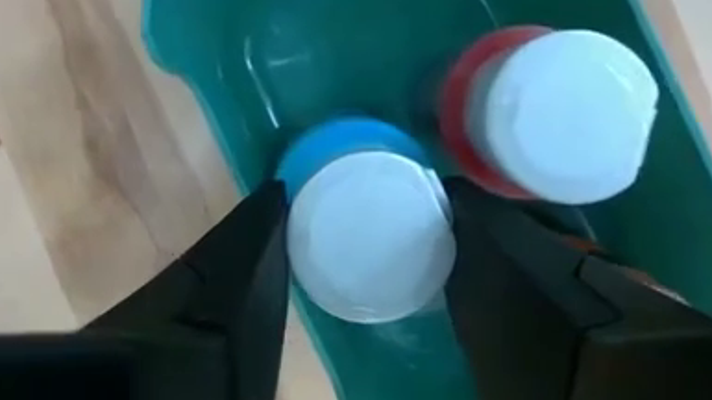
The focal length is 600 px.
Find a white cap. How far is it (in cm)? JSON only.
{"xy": [372, 247], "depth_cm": 9.6}
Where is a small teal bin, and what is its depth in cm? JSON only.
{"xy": [311, 15], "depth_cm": 19.4}
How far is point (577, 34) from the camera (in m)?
0.09
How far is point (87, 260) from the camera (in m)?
0.20
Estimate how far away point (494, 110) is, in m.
0.09
